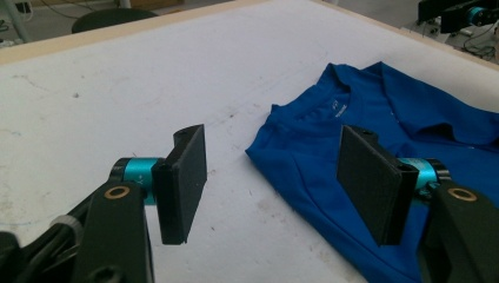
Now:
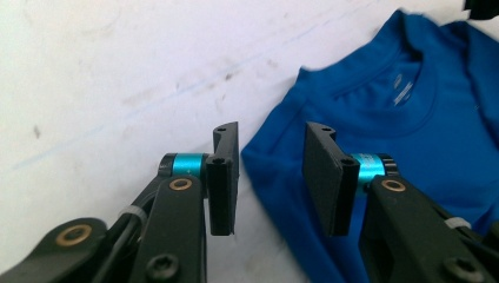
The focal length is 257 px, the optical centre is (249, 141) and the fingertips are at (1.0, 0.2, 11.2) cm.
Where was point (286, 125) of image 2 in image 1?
[269, 135]
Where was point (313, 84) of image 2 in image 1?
[281, 112]
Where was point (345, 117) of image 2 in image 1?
[304, 127]
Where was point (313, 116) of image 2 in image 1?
[284, 128]
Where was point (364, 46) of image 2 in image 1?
[310, 88]
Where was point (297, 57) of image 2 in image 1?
[270, 100]
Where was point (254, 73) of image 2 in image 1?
[246, 112]
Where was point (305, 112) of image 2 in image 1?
[278, 127]
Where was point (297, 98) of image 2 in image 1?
[272, 120]
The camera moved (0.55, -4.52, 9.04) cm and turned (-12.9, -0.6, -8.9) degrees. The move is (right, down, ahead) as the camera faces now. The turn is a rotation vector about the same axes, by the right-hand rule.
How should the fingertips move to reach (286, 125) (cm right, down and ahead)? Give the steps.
In image 1: (269, 135)
Lens distortion: small
Without the rotation = (269, 135) rotated by (12.9, 0.6, 8.9) degrees = (278, 80)
Disparity in y = 80 − 125 = -45 px
Pixels from centre = 80 − 141 = -61 px
Depth = (focal length × move down − pixels from centre × move ahead) / disparity = (257 × (-4.52) − (-61) × 9.04) / (-45) = (-1161.64 − (-551.44)) / (-45) = -610.2 / (-45) = 13.6 cm
Right of the camera = (x − centre x) × depth / focal length = (286 − 249) × 13.6 / 257 = 2.0 cm
Down from the camera = (y − centre y) × depth / focal length = (125 − 141) × 13.6 / 257 = -0.8 cm
From the fingertips = (right, down, depth) − fingertips = (2.0, -0.8, 13.6) − (1.0, 0.2, 11.2) = (1.0, -1.0, 2.4) cm
Is that point where the fingertips would close? no
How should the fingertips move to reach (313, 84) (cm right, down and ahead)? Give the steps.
In image 1: (281, 112)
Lens distortion: small
Without the rotation = (281, 112) rotated by (12.9, 0.6, 8.9) degrees = (294, 57)
Disparity in y = 57 − 84 = -27 px
Pixels from centre = 57 − 141 = -84 px
Depth = (focal length × move down − pixels from centre × move ahead) / disparity = (257 × (-4.52) − (-84) × 9.04) / (-27) = (-1161.64 − (-759.36)) / (-27) = -402.28 / (-27) = 14.9 cm
Right of the camera = (x − centre x) × depth / focal length = (313 − 249) × 14.9 / 257 = 3.7 cm
Down from the camera = (y − centre y) × depth / focal length = (84 − 141) × 14.9 / 257 = -3.3 cm
From the fingertips = (right, down, depth) − fingertips = (3.7, -3.3, 14.9) − (1.0, 0.2, 11.2) = (2.7, -3.5, 3.7) cm
Is that point where the fingertips would close? no
